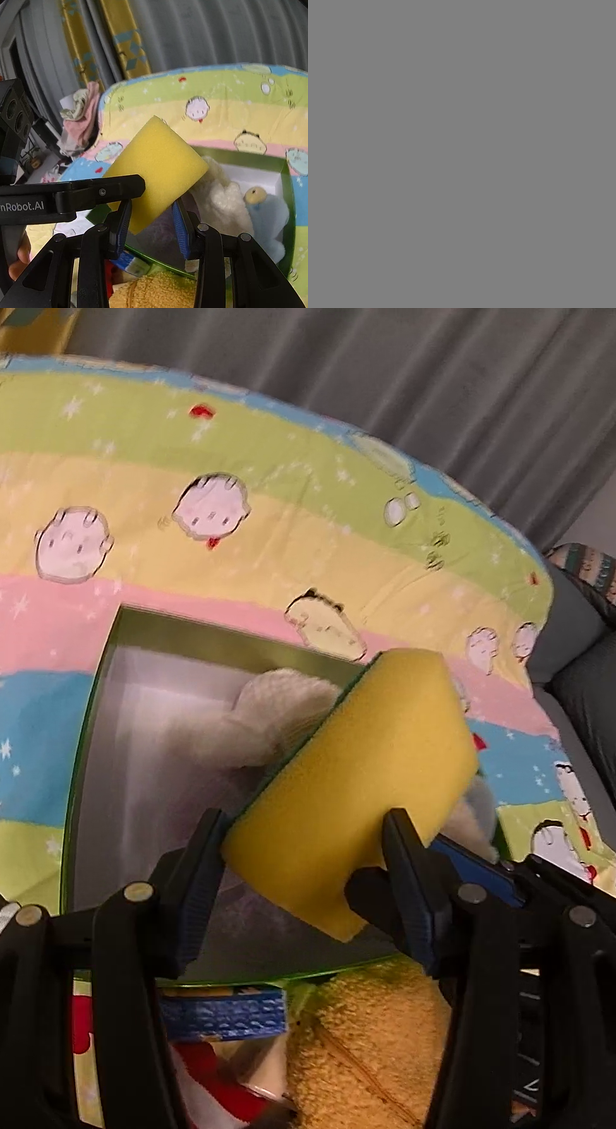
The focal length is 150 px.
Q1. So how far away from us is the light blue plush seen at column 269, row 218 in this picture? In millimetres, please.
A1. ~99 mm

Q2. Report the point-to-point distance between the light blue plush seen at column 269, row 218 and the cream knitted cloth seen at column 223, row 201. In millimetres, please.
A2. ~54 mm

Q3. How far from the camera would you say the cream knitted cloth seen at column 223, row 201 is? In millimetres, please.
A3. ~129 mm

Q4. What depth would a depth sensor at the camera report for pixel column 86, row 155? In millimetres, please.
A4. ~502 mm

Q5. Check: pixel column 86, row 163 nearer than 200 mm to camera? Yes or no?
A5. no

